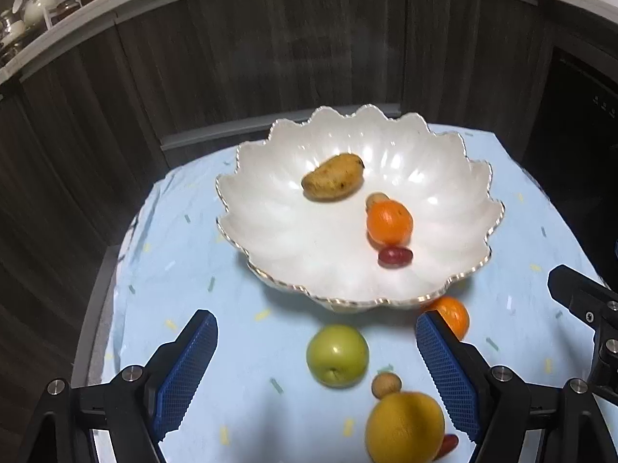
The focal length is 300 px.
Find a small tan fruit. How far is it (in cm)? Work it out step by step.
Location: (337, 177)
Edges: (305, 193), (363, 164)
Apparent span = √((363 − 305)² + (193 − 164)²) = 65 px
Actual span ≈ 7.4 cm
Distance from the camera = focal length × actual span / apparent span = 300 × 7.4 / 65 = 34.2 cm
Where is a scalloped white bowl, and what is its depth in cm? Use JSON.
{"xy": [308, 247], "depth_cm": 30.3}
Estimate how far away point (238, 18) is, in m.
0.440
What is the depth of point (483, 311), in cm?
24.1
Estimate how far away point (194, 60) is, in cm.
49.1
